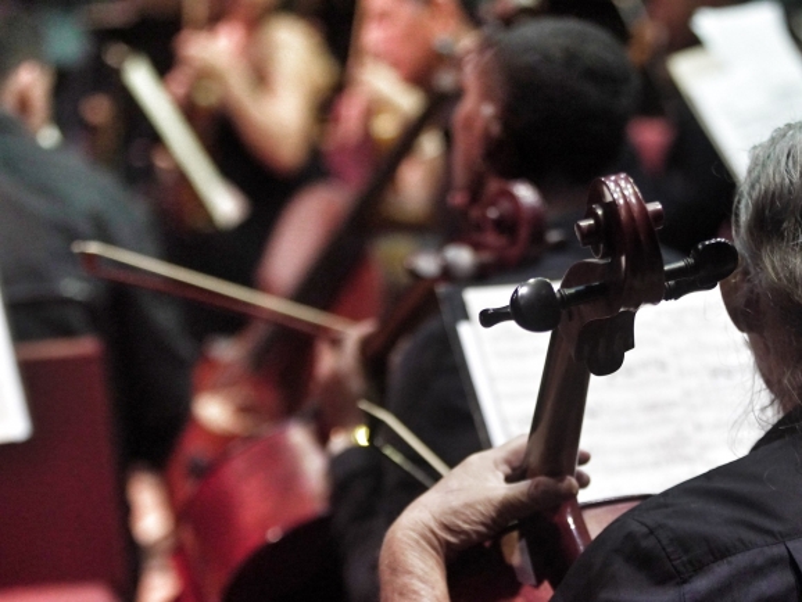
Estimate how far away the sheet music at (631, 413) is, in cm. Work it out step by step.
Opposite edges: (471, 394), (769, 394)
Real size ≈ 21.8 cm
Size in the image = 769 - 471 = 298 px
Focal length ≈ 5310 px
Depth = focal length * real size / size in the image = 5310 * 21.8 / 298 = 388.4 cm
